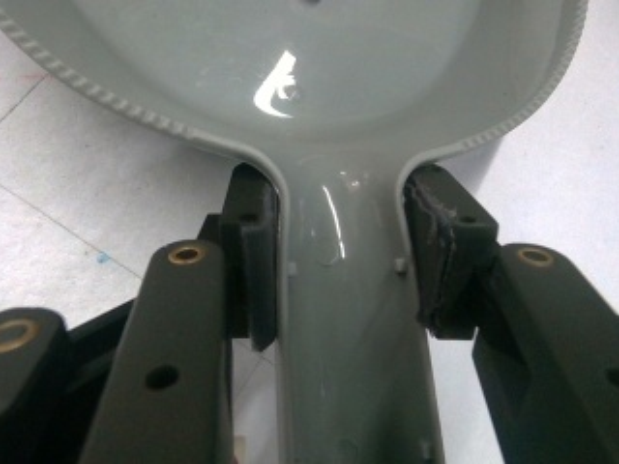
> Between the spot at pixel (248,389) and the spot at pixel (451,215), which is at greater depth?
The spot at pixel (248,389).
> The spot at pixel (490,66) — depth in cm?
12.9 cm.
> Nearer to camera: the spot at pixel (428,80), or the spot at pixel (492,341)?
The spot at pixel (492,341).
